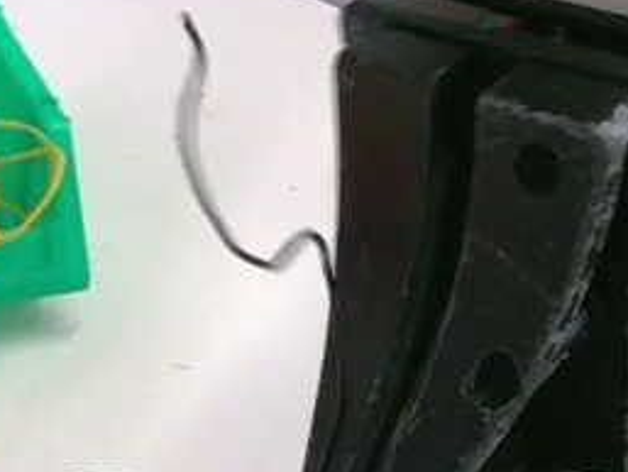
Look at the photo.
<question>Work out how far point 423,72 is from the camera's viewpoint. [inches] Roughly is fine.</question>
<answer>approx. 6 inches</answer>
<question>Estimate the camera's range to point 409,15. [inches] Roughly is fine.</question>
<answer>approx. 7 inches</answer>
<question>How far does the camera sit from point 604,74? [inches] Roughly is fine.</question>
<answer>approx. 6 inches</answer>
